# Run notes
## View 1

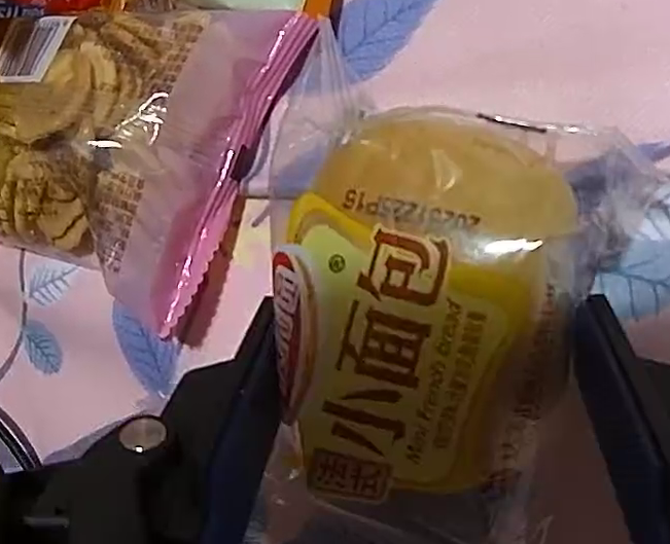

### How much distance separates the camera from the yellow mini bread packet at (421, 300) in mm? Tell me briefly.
About 94 mm from the camera.

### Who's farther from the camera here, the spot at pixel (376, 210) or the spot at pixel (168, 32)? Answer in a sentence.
The spot at pixel (168, 32) is the more distant one.

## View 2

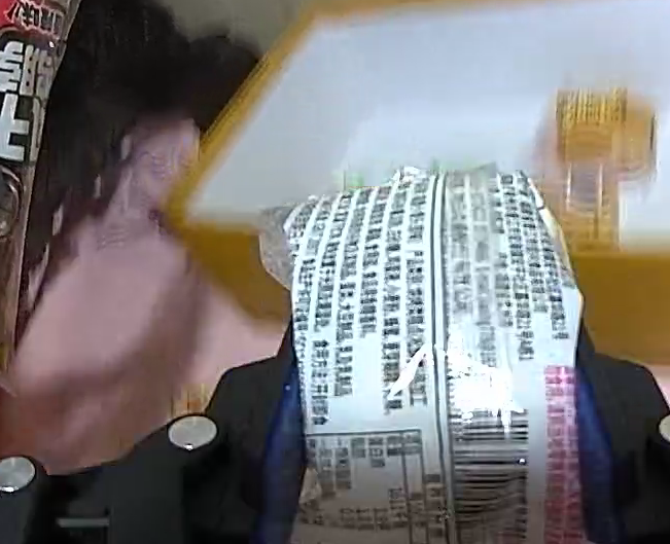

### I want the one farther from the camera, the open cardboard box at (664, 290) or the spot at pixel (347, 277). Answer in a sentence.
My answer is the open cardboard box at (664, 290).

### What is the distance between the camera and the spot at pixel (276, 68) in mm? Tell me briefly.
455 mm from the camera.

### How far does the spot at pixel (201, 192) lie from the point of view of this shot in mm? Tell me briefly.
Around 405 mm.

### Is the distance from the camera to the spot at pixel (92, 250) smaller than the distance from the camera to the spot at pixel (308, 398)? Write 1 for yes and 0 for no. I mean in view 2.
0

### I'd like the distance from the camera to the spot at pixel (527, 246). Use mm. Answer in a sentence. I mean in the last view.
It's roughly 100 mm from the lens.

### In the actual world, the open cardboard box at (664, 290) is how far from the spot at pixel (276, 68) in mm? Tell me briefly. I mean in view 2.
roughly 325 mm

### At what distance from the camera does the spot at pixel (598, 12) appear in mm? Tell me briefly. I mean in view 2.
Close to 374 mm.

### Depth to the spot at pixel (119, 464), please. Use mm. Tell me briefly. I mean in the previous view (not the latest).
Estimated at 77 mm.

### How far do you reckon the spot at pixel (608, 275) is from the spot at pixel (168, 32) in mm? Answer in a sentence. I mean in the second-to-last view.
I'd say 117 mm.

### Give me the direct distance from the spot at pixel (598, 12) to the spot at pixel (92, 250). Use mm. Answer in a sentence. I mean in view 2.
It comes to 510 mm.

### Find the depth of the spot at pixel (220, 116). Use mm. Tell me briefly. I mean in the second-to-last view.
143 mm from the camera.

